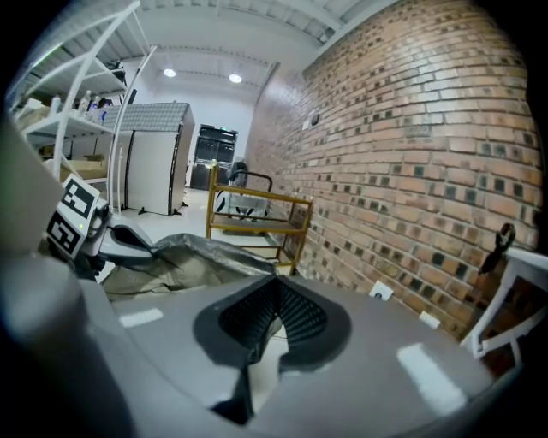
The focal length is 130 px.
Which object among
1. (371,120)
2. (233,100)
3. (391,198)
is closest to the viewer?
(391,198)

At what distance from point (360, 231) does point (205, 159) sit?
6119mm

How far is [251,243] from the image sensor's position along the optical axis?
158.2cm

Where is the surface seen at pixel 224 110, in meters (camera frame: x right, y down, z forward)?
(-2.259, -4.601, 4.549)

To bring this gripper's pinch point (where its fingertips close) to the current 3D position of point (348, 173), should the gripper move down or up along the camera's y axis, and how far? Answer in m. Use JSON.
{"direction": "up", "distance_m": 0.298}

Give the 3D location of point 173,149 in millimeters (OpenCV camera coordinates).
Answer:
(-1537, -994, 1513)

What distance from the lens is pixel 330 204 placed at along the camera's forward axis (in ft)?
2.572

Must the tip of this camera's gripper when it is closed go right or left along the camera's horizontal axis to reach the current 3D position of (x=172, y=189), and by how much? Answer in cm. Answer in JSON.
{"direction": "left", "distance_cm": 162.7}

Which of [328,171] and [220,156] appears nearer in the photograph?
[328,171]

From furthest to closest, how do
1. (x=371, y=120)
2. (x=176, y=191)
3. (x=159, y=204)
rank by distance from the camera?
(x=176, y=191), (x=159, y=204), (x=371, y=120)

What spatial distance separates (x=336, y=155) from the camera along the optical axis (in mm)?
758

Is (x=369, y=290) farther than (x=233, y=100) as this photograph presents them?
No

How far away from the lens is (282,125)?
165.6cm

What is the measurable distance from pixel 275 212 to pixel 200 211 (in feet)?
5.534

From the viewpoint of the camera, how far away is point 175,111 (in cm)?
131.1

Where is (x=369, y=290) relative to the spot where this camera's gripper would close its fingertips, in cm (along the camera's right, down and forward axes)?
(44.2, 29.7, 37.4)

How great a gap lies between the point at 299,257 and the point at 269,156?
1.699 m

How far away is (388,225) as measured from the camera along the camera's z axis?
17.96 inches

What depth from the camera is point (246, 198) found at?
1.569 m

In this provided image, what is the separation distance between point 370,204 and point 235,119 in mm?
6358

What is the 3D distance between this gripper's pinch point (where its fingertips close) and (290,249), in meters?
1.094

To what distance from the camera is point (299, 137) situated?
3.941 feet

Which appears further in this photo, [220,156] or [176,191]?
[220,156]

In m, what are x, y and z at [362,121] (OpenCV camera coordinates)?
(0.491, -0.540, 0.561)

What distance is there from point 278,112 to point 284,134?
29.60 inches

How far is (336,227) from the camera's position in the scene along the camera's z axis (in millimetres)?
730

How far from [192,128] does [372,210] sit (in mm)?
2980
